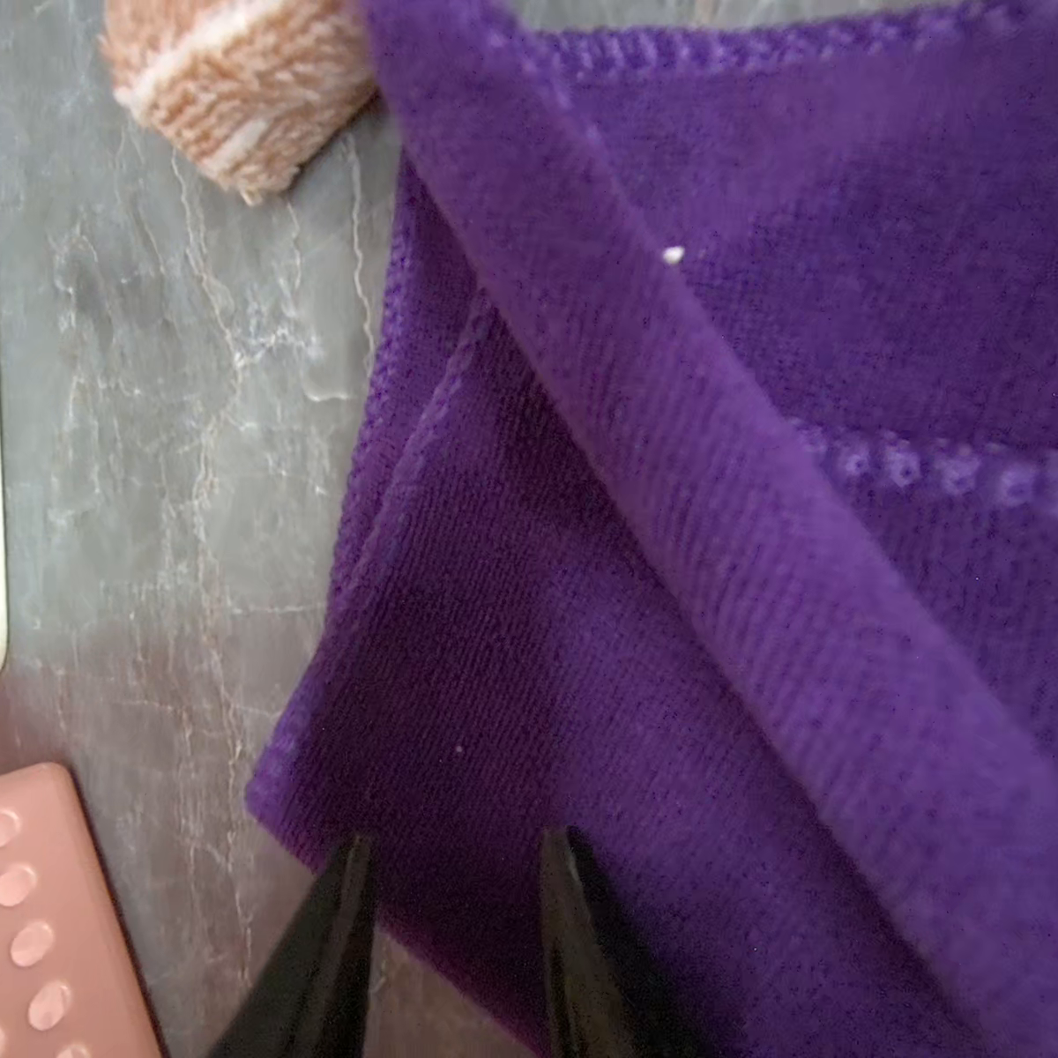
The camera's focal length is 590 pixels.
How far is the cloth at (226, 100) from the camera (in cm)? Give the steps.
Actual span ≈ 4.1 cm
Endpoints: (118, 100), (368, 100)
Span in the image = 368 − 118 = 250 px
Distance = focal length × actual span / span in the image = 590 × 4.1 / 250 = 9.7 cm
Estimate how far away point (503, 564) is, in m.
0.094
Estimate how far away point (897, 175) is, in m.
0.066
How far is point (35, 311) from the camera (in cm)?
18.2
